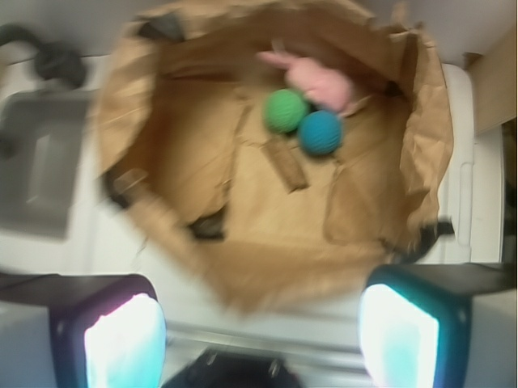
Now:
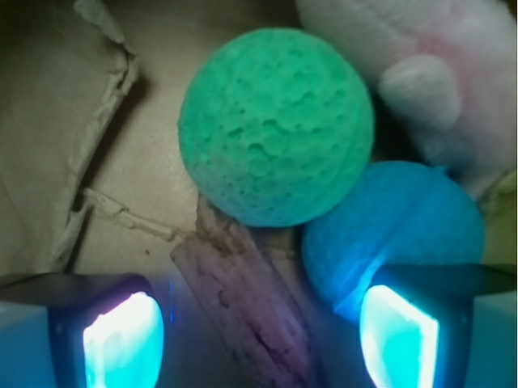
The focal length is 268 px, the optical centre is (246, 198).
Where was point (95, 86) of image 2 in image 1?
[234, 107]
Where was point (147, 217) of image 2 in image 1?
[253, 141]
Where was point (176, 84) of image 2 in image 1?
[255, 104]
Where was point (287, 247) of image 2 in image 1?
[293, 144]
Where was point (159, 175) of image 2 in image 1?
[254, 129]
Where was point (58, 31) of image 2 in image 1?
[220, 93]
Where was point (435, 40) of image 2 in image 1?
[313, 87]
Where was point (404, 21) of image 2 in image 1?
[306, 84]
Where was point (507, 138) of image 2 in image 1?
[334, 102]
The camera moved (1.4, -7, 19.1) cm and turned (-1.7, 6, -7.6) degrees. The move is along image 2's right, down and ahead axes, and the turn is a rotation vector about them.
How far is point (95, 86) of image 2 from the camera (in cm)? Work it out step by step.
In image 1: (234, 107)
Lens distortion: too large to triangulate
Depth by eye ≈ 7.0 cm
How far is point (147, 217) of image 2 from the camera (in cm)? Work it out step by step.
In image 1: (253, 141)
Lens distortion: small
Without the rotation = (253, 141) rotated by (1.7, -6, 7.6) degrees = (233, 132)
Shift in x = 233 - 147 = 86 px
Pixels from centre = 233 - 246 = -13 px
Depth = (focal length * move right - pixels from centre * move ahead) / shift = (268 * 1.4 - (-13) * 19.1) / 86 = (375.2 - (-248.3)) / 86 = 623.5 / 86 = 7.2 cm
